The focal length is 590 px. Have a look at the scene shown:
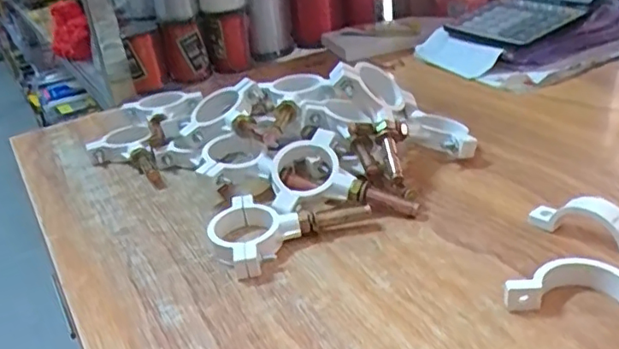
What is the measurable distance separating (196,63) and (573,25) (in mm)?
498

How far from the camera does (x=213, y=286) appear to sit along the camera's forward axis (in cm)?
41.7

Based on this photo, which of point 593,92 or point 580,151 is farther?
point 593,92

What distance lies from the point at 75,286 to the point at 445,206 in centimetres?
29.1

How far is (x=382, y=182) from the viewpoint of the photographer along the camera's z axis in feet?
1.647

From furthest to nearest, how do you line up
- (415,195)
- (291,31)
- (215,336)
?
(291,31), (415,195), (215,336)

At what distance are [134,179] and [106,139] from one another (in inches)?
2.85

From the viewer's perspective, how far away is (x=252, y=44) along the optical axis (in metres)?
0.859

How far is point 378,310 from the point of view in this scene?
14.90 inches

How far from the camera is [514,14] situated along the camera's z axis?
2.536 ft

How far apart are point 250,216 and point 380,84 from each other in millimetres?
168

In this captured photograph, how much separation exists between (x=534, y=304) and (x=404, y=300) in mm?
80

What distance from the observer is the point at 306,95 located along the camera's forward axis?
1.925 feet

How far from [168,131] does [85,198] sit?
10.9 centimetres

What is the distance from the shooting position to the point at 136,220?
0.507 meters

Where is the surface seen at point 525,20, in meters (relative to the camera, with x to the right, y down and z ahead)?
(0.279, -0.199, 0.755)

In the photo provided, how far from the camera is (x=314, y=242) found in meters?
0.454

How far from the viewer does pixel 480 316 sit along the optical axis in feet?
1.197

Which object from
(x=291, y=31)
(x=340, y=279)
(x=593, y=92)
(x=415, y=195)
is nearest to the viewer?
(x=340, y=279)

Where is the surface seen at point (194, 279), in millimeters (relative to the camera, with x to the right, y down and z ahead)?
(-84, 76, 426)

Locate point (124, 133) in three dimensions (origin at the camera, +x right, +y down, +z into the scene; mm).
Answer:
(-204, -46, 645)

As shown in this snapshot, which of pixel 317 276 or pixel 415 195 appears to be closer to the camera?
pixel 317 276

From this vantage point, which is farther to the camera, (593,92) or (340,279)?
(593,92)
